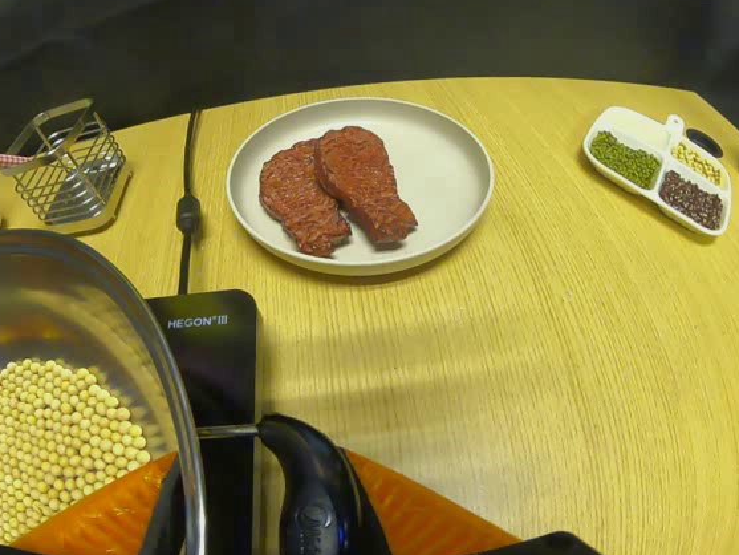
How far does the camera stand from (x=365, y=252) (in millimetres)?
305

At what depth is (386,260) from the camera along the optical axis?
10.68 inches

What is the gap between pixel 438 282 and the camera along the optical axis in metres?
0.293

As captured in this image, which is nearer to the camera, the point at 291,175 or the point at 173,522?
the point at 173,522

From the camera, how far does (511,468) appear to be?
0.697 feet

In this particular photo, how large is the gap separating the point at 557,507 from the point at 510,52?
0.547m

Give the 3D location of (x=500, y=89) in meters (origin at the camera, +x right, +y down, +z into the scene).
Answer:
(0.176, -0.255, 0.466)

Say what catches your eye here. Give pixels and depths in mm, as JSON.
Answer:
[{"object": "induction cooktop", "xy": [216, 353], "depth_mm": 191}]

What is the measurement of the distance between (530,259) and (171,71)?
1.476 feet

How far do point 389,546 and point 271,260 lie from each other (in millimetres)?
255

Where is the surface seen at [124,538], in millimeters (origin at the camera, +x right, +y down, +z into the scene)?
(-52, 71, 70)

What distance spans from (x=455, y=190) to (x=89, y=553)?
33.8cm

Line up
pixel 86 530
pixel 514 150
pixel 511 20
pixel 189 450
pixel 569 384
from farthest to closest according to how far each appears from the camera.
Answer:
1. pixel 511 20
2. pixel 514 150
3. pixel 569 384
4. pixel 189 450
5. pixel 86 530

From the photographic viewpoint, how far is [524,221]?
1.064 ft

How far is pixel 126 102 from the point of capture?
43.2 centimetres

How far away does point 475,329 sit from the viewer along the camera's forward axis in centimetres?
26.9

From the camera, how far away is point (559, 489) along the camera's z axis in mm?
201

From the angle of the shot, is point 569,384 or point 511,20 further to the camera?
point 511,20
